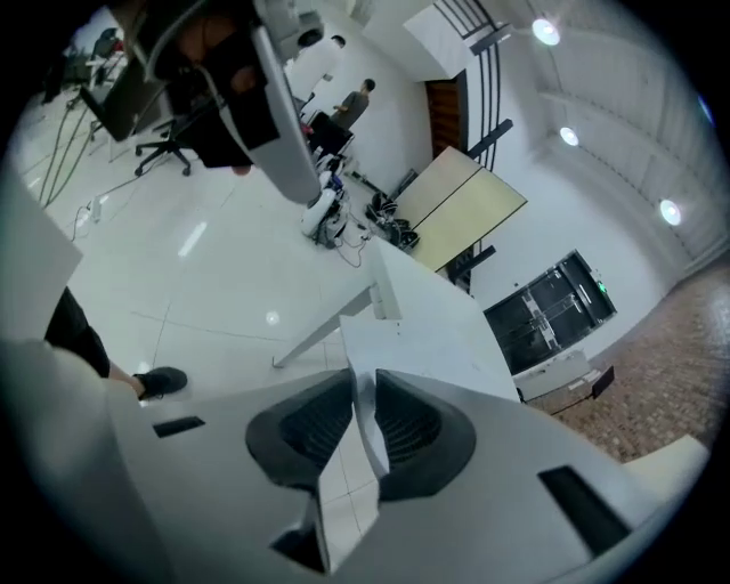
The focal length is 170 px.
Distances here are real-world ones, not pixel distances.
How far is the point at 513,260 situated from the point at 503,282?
2.271 ft

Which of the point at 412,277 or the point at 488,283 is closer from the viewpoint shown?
the point at 412,277

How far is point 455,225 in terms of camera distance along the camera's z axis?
87.17 inches

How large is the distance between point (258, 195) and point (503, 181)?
2.907m

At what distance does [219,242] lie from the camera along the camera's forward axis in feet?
2.770

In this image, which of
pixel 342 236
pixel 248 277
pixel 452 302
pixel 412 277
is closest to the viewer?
pixel 412 277

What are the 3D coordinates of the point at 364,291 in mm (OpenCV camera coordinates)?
(-1, 5, 332)

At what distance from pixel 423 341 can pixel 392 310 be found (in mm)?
63

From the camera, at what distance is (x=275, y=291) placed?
95.3 cm

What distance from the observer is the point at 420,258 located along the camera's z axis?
2593 mm

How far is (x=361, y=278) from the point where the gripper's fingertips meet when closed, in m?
0.245

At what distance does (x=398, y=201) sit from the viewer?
10.314 ft

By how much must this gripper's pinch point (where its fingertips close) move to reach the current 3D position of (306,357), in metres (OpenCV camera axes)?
(-0.306, 0.317, 0.754)

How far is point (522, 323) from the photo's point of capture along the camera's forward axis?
11.744 ft

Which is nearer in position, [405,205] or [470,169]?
[470,169]

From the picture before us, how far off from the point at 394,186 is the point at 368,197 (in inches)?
52.34

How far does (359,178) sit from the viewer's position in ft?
11.829

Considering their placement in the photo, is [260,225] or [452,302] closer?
[452,302]

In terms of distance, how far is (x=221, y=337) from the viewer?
0.630 metres

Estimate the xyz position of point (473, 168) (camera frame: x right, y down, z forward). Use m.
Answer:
(1.655, -1.830, 2.035)

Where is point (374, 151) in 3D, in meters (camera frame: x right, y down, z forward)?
(0.231, -3.198, 3.371)

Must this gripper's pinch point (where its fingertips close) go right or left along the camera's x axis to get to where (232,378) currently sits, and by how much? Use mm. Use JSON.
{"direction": "left", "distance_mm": 553}

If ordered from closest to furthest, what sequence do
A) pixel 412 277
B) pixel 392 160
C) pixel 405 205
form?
pixel 412 277 < pixel 405 205 < pixel 392 160

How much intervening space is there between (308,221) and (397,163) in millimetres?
3766

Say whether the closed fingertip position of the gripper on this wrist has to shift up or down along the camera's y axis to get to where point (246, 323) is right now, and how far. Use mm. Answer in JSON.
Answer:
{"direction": "down", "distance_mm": 118}

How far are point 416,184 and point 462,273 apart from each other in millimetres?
2381

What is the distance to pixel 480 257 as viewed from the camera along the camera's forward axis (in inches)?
140.61
